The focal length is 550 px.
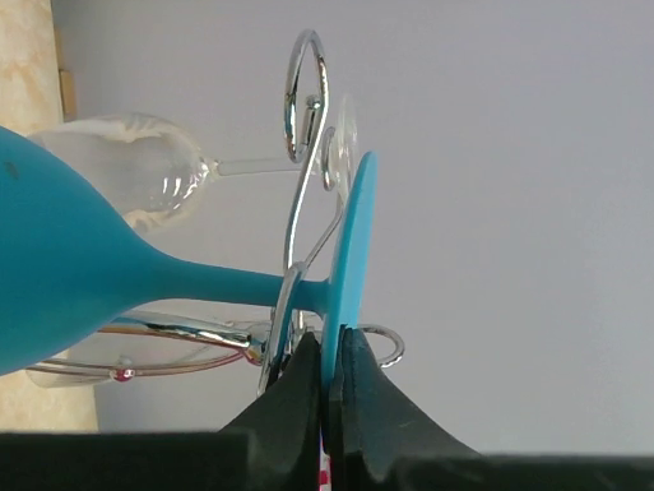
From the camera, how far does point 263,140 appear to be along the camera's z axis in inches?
27.65

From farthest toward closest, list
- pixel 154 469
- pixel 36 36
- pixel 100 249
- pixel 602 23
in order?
pixel 602 23 > pixel 36 36 > pixel 100 249 > pixel 154 469

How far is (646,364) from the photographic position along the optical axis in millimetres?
693

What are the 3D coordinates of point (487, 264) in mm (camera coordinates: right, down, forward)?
(204, 25, 695)

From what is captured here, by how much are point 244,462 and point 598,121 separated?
73.3 centimetres

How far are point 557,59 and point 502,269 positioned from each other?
26.1 centimetres

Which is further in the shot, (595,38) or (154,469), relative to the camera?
(595,38)

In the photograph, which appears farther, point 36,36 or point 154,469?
point 36,36

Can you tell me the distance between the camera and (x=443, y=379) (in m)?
0.72

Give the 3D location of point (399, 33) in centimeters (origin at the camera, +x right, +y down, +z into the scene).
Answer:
(8.7, -25.4, 67.1)

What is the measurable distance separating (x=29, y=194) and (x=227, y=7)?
24.57 inches

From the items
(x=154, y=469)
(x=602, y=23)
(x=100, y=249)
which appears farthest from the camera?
(x=602, y=23)

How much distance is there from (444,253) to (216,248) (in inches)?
11.64

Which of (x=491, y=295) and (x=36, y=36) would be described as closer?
(x=36, y=36)

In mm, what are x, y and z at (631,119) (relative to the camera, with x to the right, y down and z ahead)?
(368, -152, 662)

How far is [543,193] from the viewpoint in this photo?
26.76 inches

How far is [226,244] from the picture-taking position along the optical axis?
2.378 ft

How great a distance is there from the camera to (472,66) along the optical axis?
0.67 metres

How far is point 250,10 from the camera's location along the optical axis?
2.236ft

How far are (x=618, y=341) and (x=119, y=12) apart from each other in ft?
2.47

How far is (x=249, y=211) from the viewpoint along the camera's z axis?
71.7 centimetres

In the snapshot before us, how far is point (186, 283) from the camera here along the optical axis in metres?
0.14

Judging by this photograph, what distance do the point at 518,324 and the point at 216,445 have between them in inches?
28.29
